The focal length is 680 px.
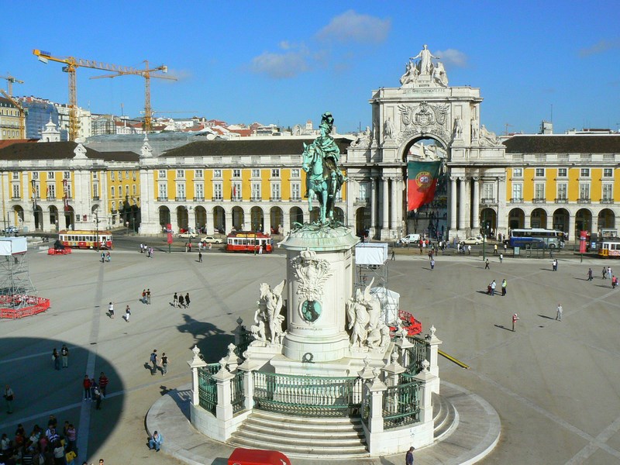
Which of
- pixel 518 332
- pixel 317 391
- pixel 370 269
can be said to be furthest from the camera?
pixel 370 269

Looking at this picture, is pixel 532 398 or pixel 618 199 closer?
pixel 532 398

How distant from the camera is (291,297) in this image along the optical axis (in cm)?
2111

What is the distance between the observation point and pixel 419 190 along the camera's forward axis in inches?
2886

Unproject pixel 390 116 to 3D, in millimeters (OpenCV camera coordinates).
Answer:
(8901, -12857, 75312)

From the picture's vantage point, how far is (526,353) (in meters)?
29.4

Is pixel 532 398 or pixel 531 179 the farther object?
pixel 531 179

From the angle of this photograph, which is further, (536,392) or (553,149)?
(553,149)

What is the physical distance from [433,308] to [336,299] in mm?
19194

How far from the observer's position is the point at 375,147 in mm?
76875

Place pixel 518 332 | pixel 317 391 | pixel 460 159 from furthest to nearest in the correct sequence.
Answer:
pixel 460 159
pixel 518 332
pixel 317 391

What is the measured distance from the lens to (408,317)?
34.1m

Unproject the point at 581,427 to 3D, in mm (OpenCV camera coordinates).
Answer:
(8355, 5995, 20875)

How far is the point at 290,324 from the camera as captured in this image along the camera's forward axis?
21.4 metres

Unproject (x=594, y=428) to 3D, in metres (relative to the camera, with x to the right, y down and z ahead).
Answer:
(8.69, 6.01, 20.77)

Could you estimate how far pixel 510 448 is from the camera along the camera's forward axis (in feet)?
63.2

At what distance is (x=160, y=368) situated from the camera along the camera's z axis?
26.8m

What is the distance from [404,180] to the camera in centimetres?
7825

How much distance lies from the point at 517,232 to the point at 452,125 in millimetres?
13630

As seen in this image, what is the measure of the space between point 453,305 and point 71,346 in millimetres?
21231

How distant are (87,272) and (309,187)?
36.6m

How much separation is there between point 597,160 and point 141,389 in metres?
63.3

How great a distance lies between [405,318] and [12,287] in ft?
76.4
